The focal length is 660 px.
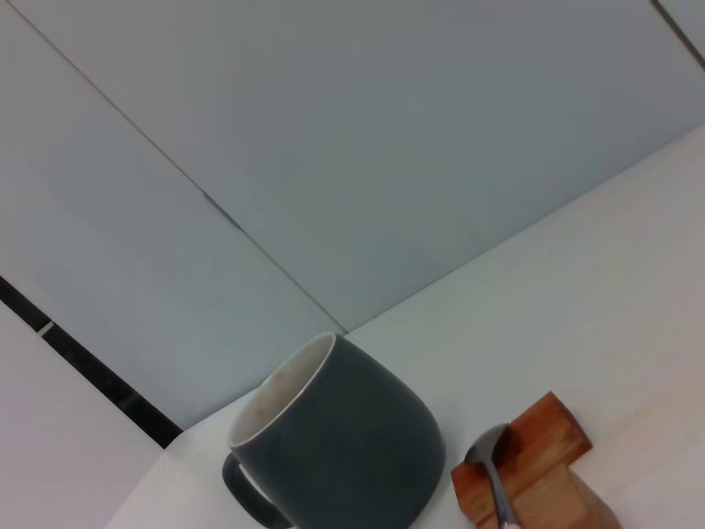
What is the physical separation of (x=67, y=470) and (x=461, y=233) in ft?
1.970

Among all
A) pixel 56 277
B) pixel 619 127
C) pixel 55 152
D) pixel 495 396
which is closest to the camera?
pixel 495 396

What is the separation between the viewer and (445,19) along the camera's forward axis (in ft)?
1.512

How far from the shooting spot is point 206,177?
631 mm

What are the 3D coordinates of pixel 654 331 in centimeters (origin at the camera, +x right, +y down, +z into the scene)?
(13.4, 3.0, 30.6)

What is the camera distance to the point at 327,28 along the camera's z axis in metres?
0.495

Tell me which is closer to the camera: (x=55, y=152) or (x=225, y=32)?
(x=225, y=32)

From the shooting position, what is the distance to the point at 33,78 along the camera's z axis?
0.638m

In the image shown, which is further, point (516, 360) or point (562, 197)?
point (562, 197)

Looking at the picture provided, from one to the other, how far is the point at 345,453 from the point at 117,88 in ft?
1.431

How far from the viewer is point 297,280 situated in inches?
26.38

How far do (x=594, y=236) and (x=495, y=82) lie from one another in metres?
0.131

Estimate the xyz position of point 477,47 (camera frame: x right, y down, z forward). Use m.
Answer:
(0.081, -0.151, 0.464)

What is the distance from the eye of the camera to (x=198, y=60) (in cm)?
55.4

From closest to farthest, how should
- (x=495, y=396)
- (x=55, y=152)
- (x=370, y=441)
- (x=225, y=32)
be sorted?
(x=370, y=441) → (x=495, y=396) → (x=225, y=32) → (x=55, y=152)

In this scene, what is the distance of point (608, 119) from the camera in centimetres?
46.1

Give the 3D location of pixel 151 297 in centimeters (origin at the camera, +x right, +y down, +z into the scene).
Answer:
(-24.3, 3.6, 78.3)

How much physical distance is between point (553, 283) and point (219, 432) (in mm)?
491

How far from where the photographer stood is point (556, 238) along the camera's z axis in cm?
47.3

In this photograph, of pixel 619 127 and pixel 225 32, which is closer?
pixel 619 127

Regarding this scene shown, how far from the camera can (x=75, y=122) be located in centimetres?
65.3

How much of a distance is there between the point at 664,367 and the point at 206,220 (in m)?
0.485

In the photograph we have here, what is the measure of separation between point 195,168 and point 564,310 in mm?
385
